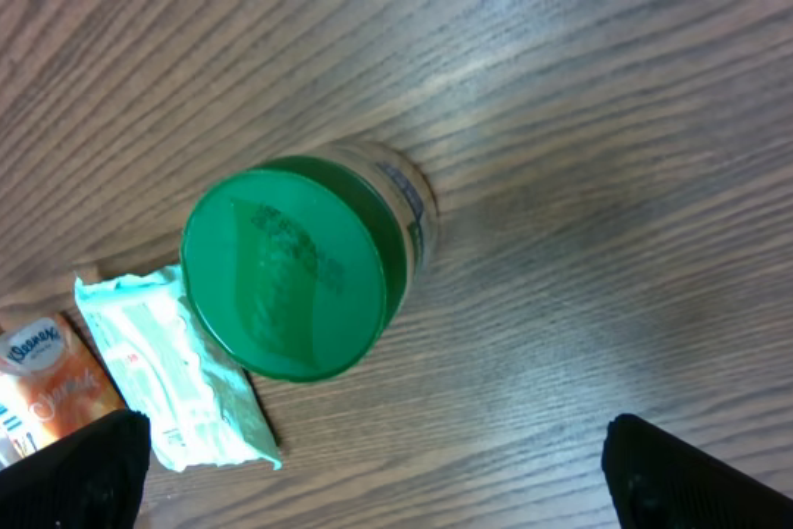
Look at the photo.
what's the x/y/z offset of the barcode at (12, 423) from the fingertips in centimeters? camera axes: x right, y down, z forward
(-19.2, 5.0, 15.3)

